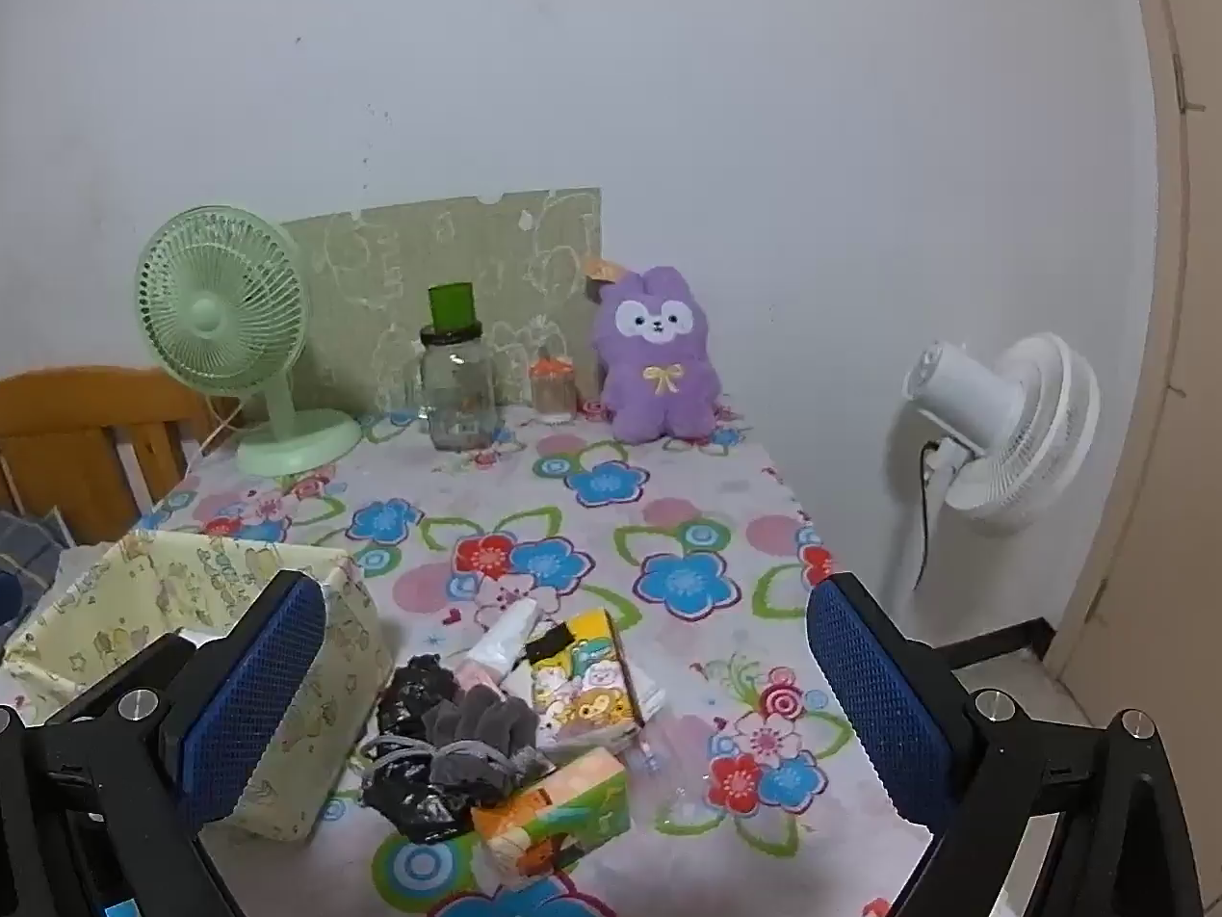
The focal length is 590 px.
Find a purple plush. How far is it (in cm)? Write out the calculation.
Location: (652, 329)
Edges: (603, 364), (705, 349)
Span in the image = √((705 - 603)² + (364 - 349)²) = 103 px
Physical span ≈ 12.2 cm
Distance from the camera = focal length · physical span / span in the image = 590 · 12.2 / 103 = 69.9 cm
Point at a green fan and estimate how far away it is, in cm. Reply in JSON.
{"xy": [223, 300], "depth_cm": 53.3}
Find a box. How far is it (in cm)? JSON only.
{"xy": [571, 812], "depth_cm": 21.6}
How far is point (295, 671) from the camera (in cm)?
9.3
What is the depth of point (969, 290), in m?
0.752
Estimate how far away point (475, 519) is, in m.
0.543
